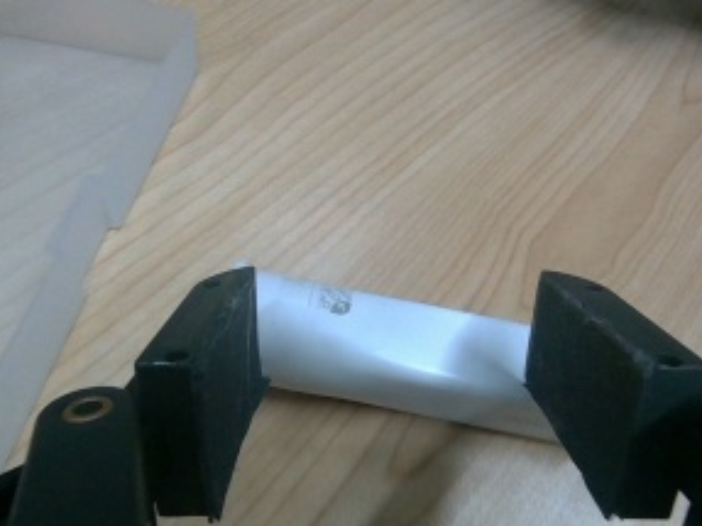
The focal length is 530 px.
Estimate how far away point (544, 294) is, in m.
0.095
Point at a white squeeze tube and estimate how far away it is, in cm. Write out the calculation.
Pixel: (392, 353)
Edges: (394, 410), (415, 305)
Size in pixels = √((415 − 394)² + (410 − 305)²) = 107 px
Physical size ≈ 2.4 cm
Depth = focal length × physical size / size in pixels = 530 × 2.4 / 107 = 11.9 cm
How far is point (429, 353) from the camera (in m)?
0.117
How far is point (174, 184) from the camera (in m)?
0.153
